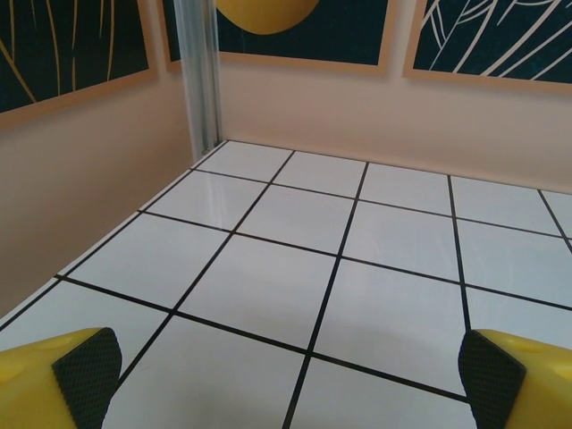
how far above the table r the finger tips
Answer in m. Approx. 0.12 meters.
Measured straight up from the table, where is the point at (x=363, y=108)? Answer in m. Approx. 0.06 meters.
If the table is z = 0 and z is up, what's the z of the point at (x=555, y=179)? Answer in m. Approx. 0.00 meters.
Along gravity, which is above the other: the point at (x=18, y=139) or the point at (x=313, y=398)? The point at (x=18, y=139).
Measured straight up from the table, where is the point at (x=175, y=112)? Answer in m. Approx. 0.05 meters.
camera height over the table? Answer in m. Approx. 0.20 meters.
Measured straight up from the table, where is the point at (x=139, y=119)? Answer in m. Approx. 0.06 meters.
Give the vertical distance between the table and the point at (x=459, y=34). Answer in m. Approx. 0.15 meters.
